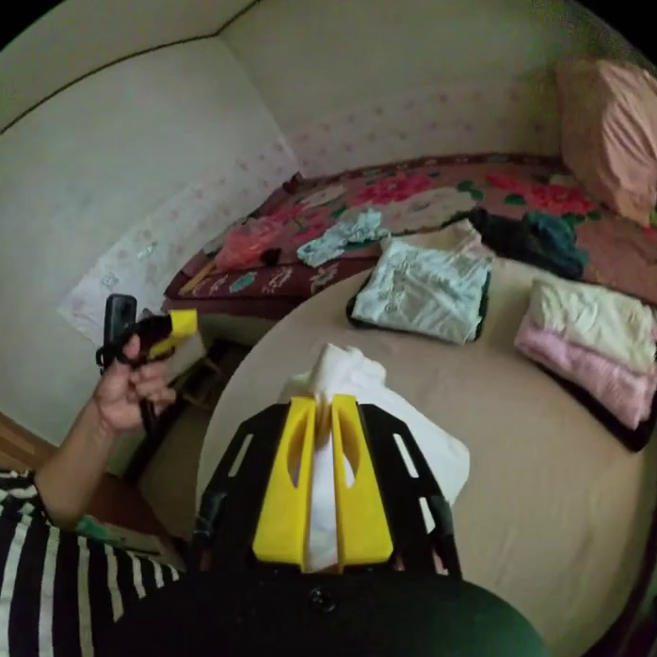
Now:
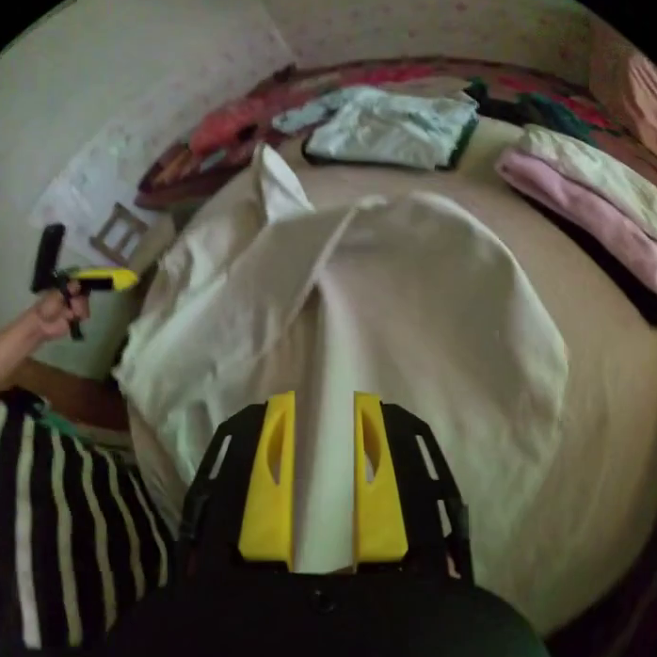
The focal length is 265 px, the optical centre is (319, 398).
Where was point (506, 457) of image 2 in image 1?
[526, 577]
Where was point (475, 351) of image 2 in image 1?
[504, 511]
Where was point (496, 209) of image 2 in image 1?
[513, 380]
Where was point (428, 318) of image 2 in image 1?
[471, 490]
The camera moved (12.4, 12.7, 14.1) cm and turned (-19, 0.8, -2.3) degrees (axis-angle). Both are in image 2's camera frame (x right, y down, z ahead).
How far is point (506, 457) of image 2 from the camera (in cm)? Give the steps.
In image 1: (526, 577)
Lens distortion: too large to triangulate
Depth: about 23.1 cm
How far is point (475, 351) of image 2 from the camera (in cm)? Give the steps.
In image 1: (504, 511)
Lens distortion: too large to triangulate
Depth: about 26.8 cm
